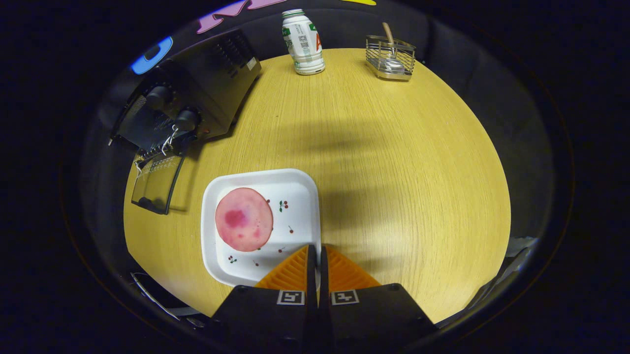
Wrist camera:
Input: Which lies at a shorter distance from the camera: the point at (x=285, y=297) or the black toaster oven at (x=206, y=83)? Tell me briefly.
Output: Going with the point at (x=285, y=297).
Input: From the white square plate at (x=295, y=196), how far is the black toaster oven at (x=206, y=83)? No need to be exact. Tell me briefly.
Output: Around 8 in, point to point.
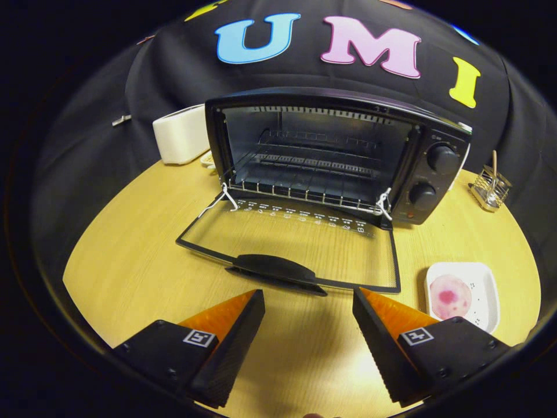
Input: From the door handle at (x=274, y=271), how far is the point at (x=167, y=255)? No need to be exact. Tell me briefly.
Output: Around 7 in, point to point.
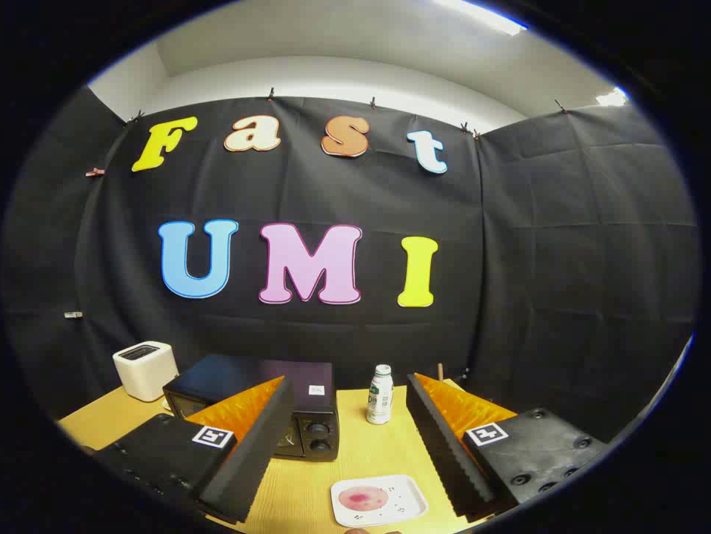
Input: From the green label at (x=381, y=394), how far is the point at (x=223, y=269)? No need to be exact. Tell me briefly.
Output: Around 27 in, point to point.
